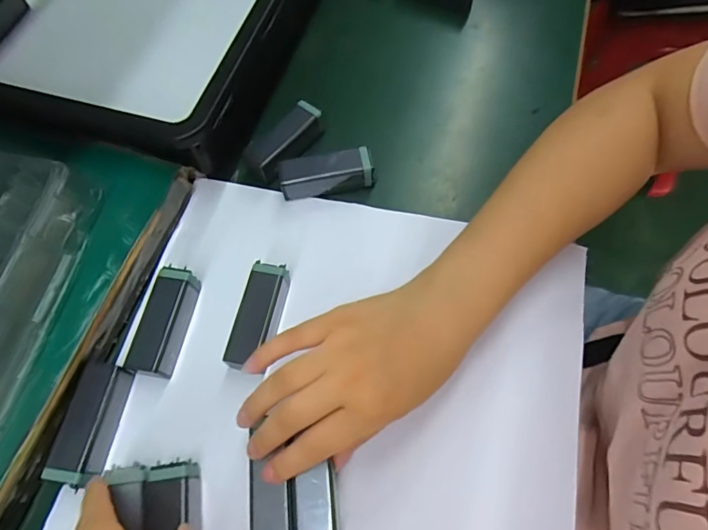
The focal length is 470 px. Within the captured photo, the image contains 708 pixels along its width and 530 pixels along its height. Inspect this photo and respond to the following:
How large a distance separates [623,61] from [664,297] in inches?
32.80

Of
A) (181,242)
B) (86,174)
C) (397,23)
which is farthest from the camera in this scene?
(397,23)

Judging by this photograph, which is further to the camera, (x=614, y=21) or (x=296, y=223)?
(x=614, y=21)

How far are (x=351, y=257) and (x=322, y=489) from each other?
6.87 inches

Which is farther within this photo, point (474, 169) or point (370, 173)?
point (474, 169)

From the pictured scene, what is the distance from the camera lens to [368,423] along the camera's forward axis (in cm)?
26.2

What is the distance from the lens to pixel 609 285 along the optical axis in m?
1.129

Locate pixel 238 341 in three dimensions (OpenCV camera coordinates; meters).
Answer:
(-0.079, 0.053, 0.324)

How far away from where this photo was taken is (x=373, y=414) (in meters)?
0.261

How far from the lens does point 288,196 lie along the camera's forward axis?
38.9 cm

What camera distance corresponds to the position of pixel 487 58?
0.439 meters

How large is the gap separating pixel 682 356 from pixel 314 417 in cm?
19.2

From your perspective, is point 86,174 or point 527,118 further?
point 527,118

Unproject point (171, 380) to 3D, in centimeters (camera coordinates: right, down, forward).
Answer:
(-13.0, 8.2, 33.5)

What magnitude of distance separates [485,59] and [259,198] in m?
0.246

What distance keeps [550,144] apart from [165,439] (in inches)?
12.87

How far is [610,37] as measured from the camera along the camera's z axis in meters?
0.859

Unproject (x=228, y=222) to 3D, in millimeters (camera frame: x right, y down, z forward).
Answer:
(-105, -36, 393)

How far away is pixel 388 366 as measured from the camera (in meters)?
0.265

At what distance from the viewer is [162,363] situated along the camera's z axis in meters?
0.332

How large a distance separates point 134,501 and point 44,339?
12.5 centimetres

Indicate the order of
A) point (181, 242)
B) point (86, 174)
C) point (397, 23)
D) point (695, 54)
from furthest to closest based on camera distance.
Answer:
point (397, 23)
point (181, 242)
point (86, 174)
point (695, 54)

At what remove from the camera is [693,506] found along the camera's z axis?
19.6 cm
